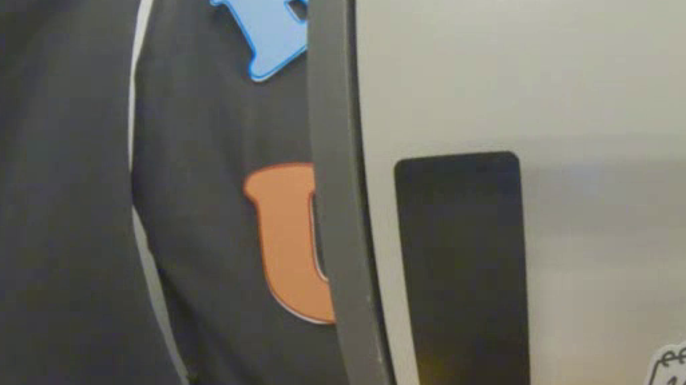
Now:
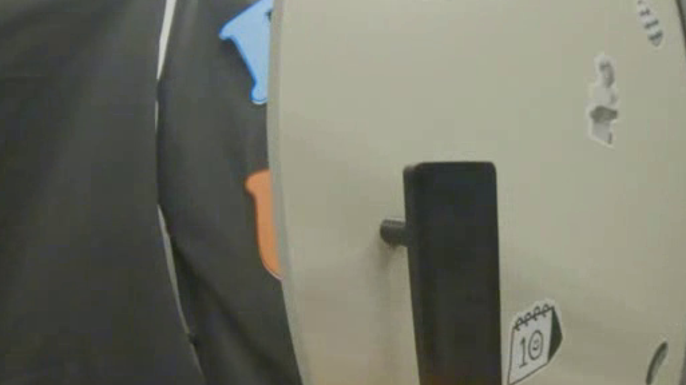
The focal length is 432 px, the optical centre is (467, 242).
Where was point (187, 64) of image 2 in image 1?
[171, 42]
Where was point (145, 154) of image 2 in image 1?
[119, 151]
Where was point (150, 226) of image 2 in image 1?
[128, 243]
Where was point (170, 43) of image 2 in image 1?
[151, 20]
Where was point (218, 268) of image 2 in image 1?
[215, 295]
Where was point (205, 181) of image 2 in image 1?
[193, 183]
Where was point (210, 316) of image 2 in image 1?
[211, 355]
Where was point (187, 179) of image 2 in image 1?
[171, 181]
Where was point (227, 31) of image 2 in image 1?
out of view
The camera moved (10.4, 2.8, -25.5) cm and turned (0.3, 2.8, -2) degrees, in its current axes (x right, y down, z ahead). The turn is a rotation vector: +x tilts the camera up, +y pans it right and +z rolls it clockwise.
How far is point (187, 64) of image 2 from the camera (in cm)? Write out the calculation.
Same point in image 1: (171, 42)
Lens distortion: too large to triangulate
Estimated depth ≈ 89.7 cm
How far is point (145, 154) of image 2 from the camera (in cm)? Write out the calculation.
Same point in image 1: (119, 151)
Lens distortion: too large to triangulate
Estimated depth ≈ 85.9 cm
